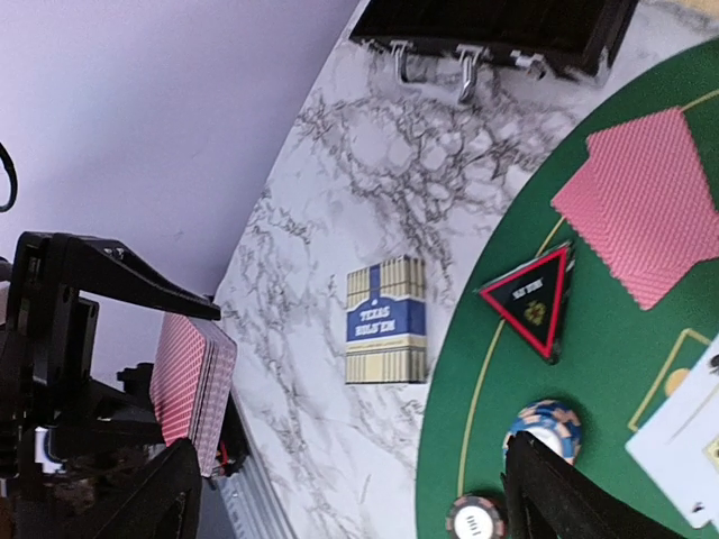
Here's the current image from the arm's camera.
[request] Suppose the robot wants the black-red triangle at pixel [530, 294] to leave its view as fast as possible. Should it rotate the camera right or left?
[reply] left
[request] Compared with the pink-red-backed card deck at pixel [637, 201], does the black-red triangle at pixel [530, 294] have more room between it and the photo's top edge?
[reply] yes
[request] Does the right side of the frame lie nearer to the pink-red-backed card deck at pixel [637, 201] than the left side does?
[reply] yes
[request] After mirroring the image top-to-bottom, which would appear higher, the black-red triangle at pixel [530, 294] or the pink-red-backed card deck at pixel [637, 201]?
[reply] the black-red triangle
